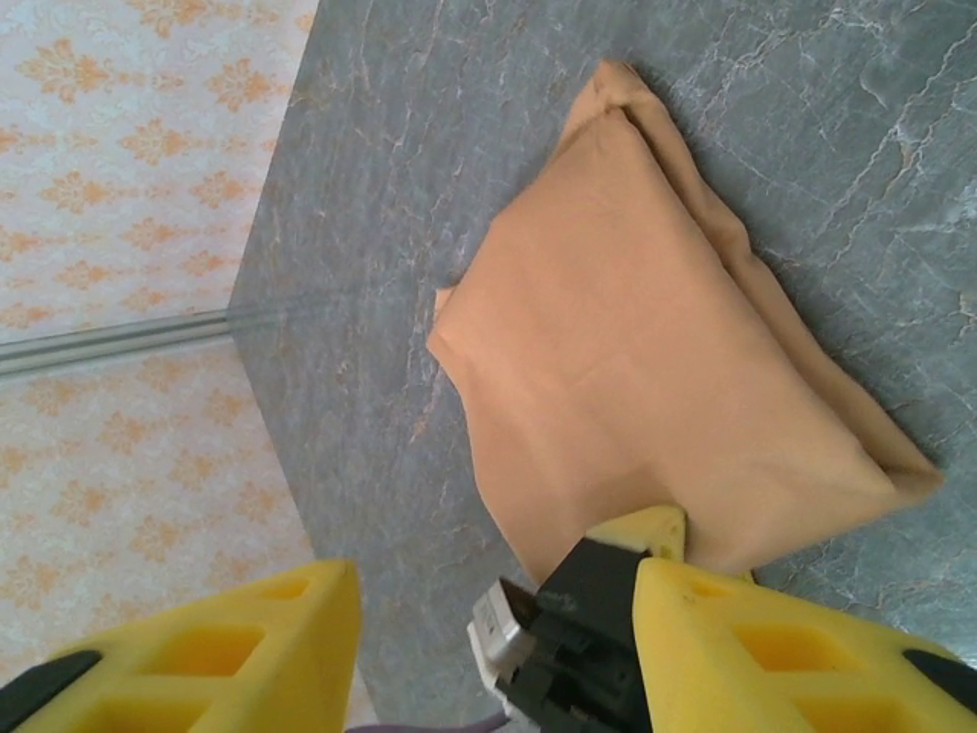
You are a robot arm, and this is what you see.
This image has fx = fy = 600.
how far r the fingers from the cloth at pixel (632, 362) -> Estimated at 0.168m.
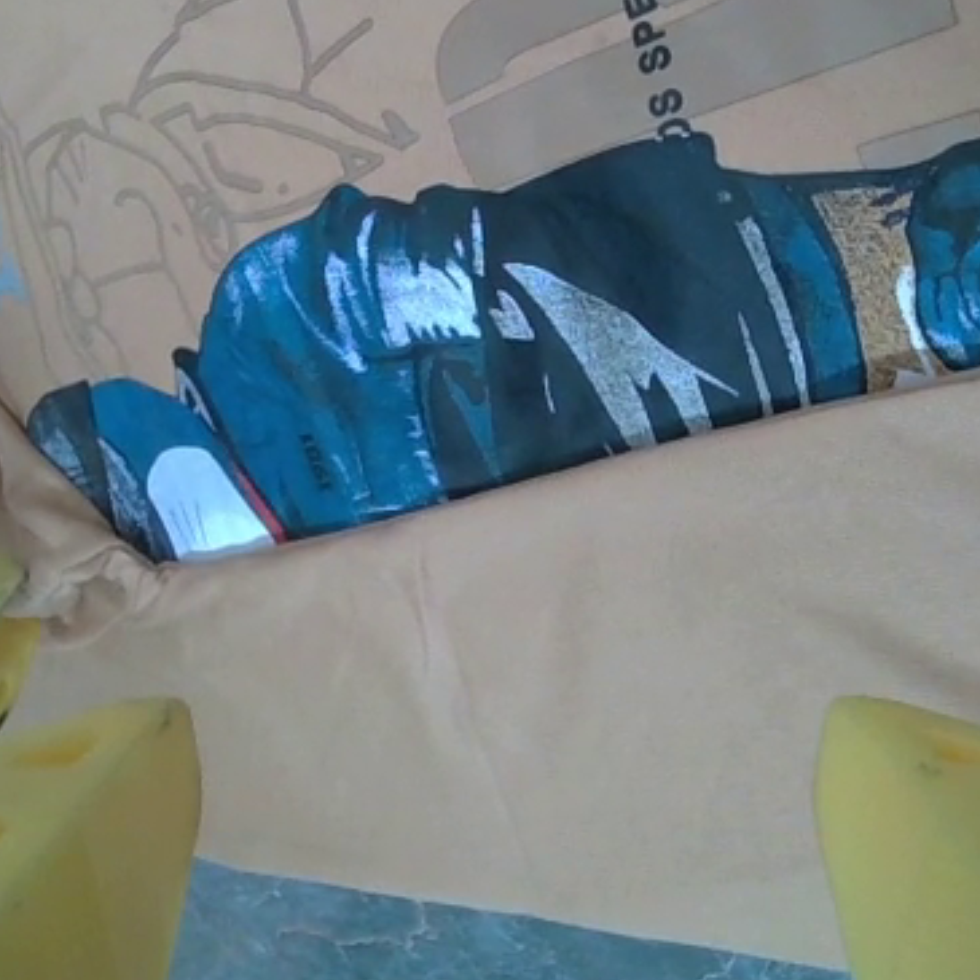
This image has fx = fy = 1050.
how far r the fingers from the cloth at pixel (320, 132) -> Estimated at 0.178m.
